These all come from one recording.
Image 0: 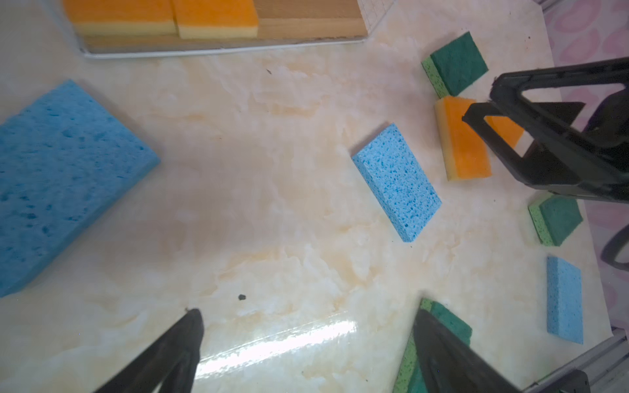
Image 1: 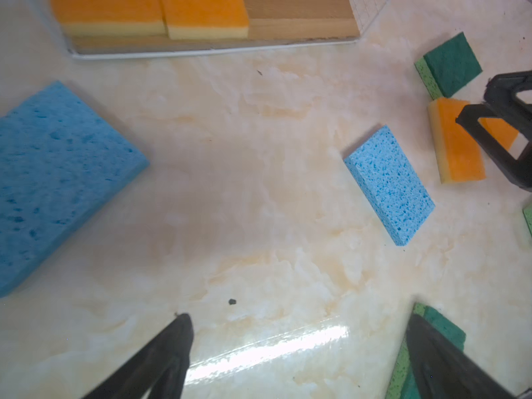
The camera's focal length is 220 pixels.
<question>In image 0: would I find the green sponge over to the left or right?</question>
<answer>right</answer>
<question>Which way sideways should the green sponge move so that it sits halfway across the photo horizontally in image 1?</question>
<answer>left</answer>
